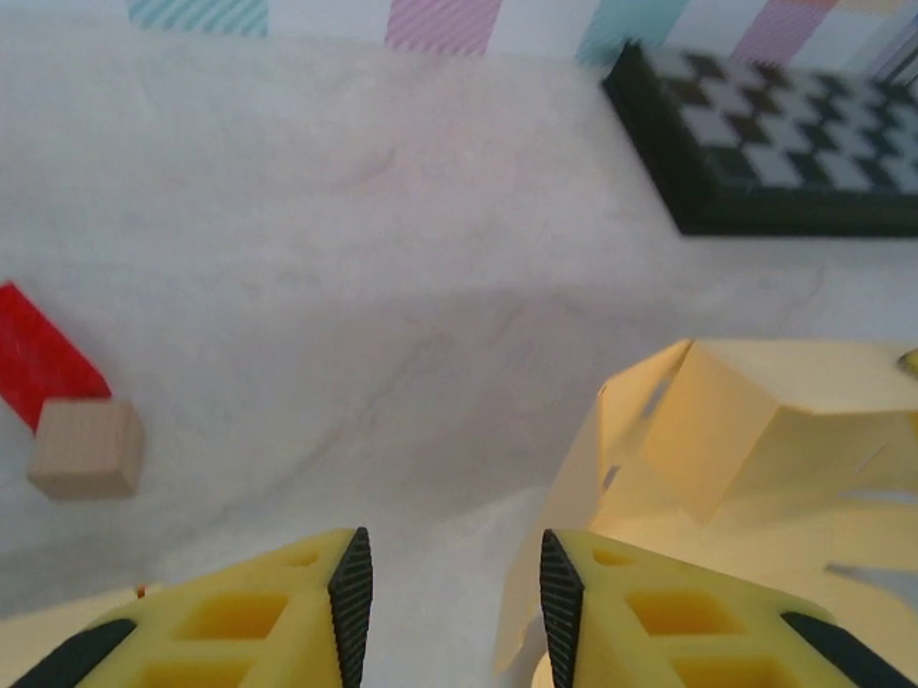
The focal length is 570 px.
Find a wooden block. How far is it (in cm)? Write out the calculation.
Pixel: (88, 437)
Edge pixels: (85, 400), (85, 498)
Size in the image = 498 - 400 = 98 px
Physical size ≈ 3.8 cm
Distance = focal length · physical size / size in the image = 570 · 3.8 / 98 = 22.1 cm
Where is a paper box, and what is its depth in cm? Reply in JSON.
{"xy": [735, 445], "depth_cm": 16.3}
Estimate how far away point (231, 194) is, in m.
0.323
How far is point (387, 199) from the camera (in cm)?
35.5
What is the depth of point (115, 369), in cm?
25.4
